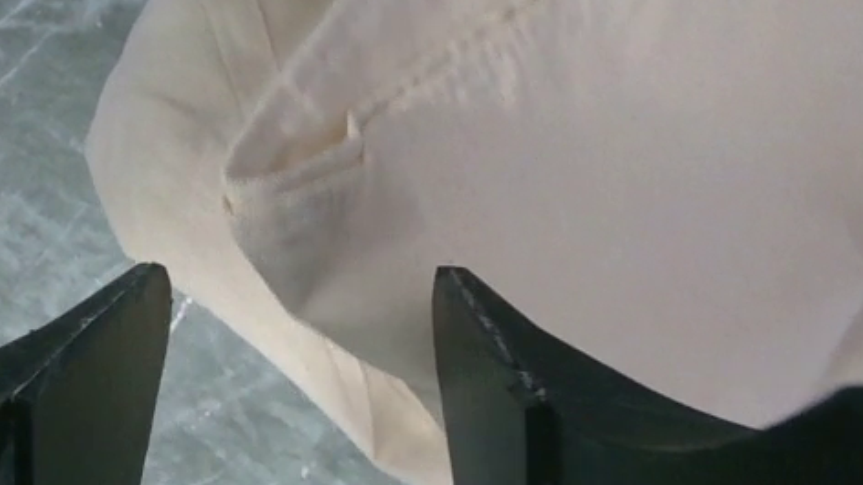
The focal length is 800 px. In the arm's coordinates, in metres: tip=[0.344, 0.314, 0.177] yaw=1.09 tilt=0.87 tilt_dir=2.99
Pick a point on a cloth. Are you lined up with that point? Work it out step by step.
Cloth: at (498, 63)
Spot straight below the gripper: (423, 228)
Offset right in the image: about 0.019 m
Offset up in the image: about 0.050 m
Image right, in the arm's axes = (cos(yaw), sin(yaw)) = (cos(1.09), sin(1.09)) = (0.462, 0.887)
Image up, in the arm's axes = (-sin(yaw), cos(yaw)) = (-0.887, 0.462)
Move = offset right * image right + offset up * image up = 0.019 * (0.462, 0.887) + 0.050 * (-0.887, 0.462) = (-0.036, 0.040) m
Target = tip + move = (0.344, 0.314) + (-0.036, 0.040) = (0.308, 0.354) m
Distance to move = sqrt((-0.036)^2 + 0.040^2) = 0.054 m
Lined up (within 0.02 m)? 0.054 >= 0.02, so no
